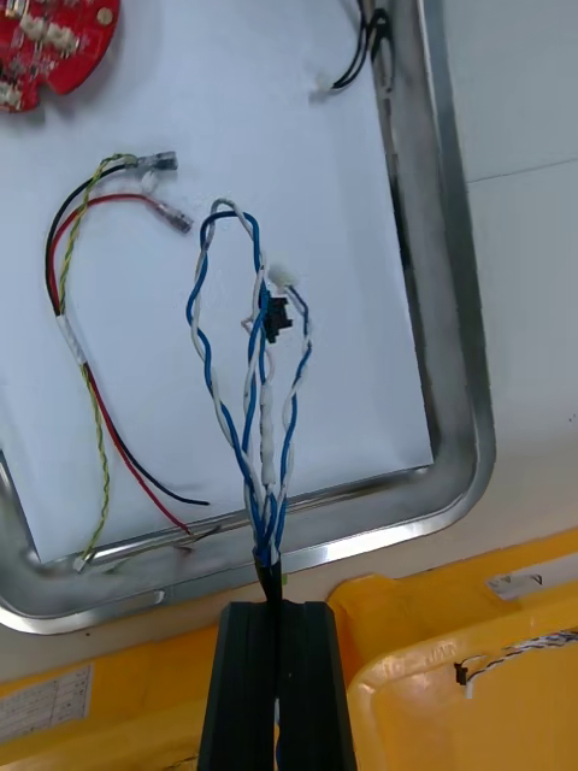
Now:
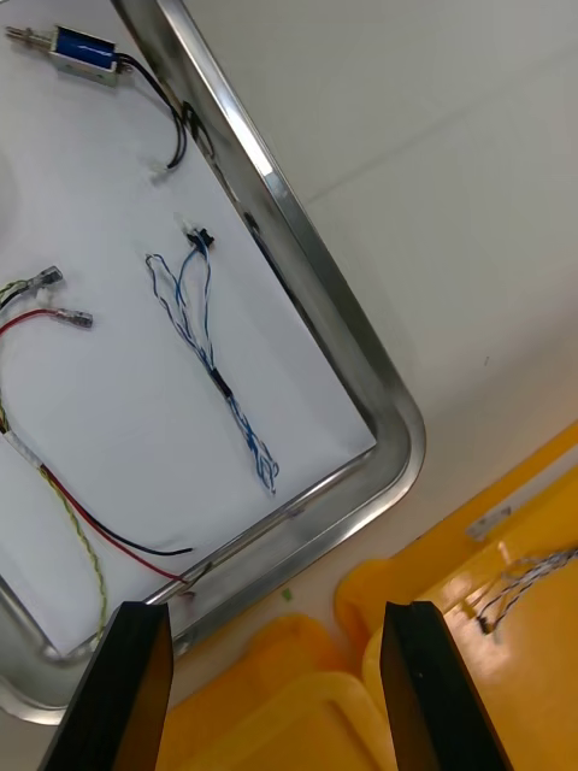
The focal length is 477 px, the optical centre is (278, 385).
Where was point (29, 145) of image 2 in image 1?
[191, 1]
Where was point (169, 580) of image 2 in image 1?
[174, 525]
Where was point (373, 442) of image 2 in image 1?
[430, 461]
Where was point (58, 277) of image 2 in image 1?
[172, 166]
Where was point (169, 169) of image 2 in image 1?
[333, 88]
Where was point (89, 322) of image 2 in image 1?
[187, 227]
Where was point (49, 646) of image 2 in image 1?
[33, 550]
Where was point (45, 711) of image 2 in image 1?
[14, 615]
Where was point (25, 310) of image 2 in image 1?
[124, 190]
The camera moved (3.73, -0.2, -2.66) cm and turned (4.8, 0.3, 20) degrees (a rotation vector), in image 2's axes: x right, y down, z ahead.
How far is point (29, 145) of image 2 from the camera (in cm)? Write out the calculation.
In image 1: (191, 1)
Lens distortion: too large to triangulate
Estimated depth ≈ 23.8 cm
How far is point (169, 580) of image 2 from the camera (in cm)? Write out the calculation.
In image 1: (174, 525)
Lens distortion: small
Without the rotation = (174, 525) rotated by (-4.8, -0.3, -20) degrees = (231, 598)
Parallax in x = 231 − 169 = 62 px
Pixels from centre = 231 − 278 = -47 px
Depth = (focal length × move right − pixels from centre × move ahead) ÷ parallax = (477 × 3.73 − (-47) × (-2.66)) ÷ 62 = (1779.21 − 125.02) ÷ 62 = 1654.19 ÷ 62 = 26.7 cm
